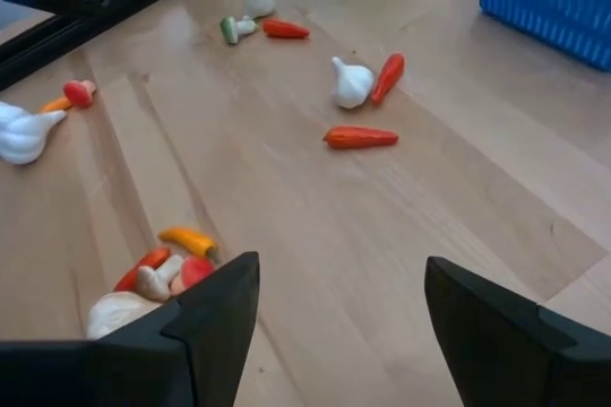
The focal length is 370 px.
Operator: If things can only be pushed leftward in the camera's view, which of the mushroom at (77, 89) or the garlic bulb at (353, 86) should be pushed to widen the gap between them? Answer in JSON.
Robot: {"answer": "the mushroom"}
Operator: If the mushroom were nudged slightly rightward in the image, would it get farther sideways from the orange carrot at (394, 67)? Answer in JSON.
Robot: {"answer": "no"}
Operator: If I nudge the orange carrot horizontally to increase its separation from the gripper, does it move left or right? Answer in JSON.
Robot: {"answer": "right"}
